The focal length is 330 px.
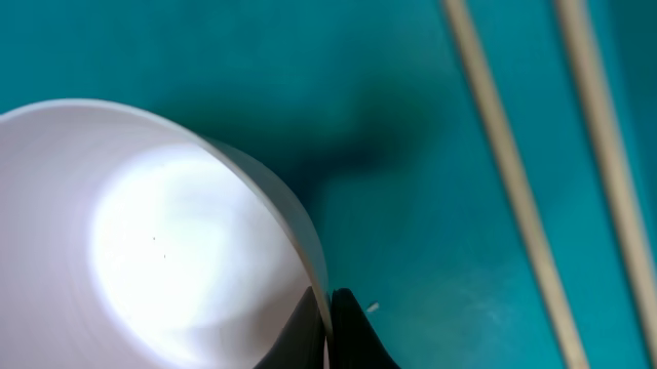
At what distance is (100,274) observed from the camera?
0.14m

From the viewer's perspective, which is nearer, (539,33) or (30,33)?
(539,33)

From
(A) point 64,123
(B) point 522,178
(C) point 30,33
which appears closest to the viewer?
(A) point 64,123

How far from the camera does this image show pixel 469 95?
4.80 inches

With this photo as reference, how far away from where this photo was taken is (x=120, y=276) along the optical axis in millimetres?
138

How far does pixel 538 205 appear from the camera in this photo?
4.91 inches

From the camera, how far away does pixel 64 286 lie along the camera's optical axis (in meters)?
0.13

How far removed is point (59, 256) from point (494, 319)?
177 millimetres

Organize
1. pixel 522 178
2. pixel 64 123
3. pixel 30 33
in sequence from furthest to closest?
pixel 30 33 > pixel 522 178 > pixel 64 123

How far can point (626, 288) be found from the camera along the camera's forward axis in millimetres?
124

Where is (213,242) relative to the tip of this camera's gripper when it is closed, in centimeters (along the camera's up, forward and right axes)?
(1.2, 3.4, -4.4)

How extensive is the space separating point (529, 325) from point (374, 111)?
108mm

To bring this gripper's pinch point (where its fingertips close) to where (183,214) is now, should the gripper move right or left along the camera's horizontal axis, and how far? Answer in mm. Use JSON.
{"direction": "left", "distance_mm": 56}

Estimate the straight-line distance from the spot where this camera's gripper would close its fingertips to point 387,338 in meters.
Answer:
0.07

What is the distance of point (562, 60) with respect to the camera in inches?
4.44

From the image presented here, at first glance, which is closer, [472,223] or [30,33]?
[472,223]

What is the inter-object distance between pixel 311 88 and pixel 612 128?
0.11 meters

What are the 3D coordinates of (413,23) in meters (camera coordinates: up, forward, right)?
(0.059, 0.121, 0.030)

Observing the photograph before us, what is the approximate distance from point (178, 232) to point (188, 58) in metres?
0.07

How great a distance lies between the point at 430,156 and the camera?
0.425 feet

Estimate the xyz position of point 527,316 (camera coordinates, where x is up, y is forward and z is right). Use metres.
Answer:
(-0.053, 0.135, 0.081)

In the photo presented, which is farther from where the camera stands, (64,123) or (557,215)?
(557,215)

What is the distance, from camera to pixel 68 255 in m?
0.13

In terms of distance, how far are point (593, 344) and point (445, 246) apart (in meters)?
0.07

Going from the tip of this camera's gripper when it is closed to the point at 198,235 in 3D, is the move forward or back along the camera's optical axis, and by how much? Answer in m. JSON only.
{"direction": "forward", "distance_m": 0.035}

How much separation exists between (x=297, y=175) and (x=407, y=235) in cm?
5.2

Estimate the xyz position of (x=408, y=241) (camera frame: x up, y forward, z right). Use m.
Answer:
(-0.023, 0.139, 0.033)
